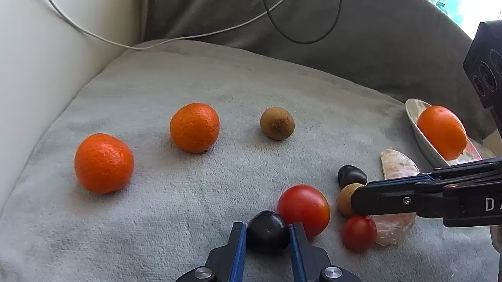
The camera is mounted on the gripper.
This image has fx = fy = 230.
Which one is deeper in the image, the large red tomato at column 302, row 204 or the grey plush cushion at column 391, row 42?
The grey plush cushion lies farther out.
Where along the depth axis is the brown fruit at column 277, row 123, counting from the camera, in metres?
About 0.179 metres from the camera.
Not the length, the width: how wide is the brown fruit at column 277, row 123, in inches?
Best guess: 1.1 inches.
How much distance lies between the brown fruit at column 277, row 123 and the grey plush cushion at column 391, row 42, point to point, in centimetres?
Around 27.7 centimetres, point to point.
